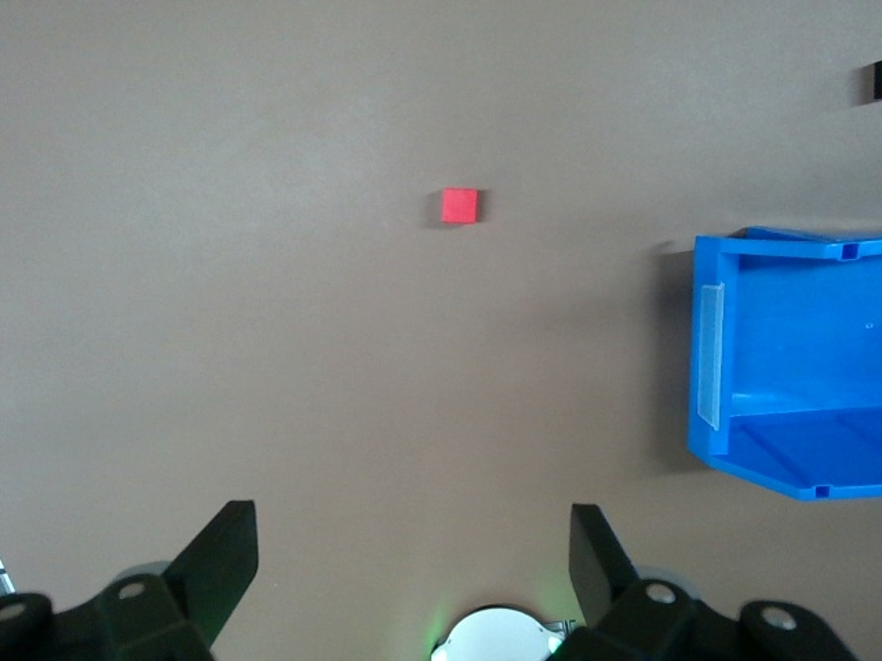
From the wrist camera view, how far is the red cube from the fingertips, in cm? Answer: 43.4 cm.
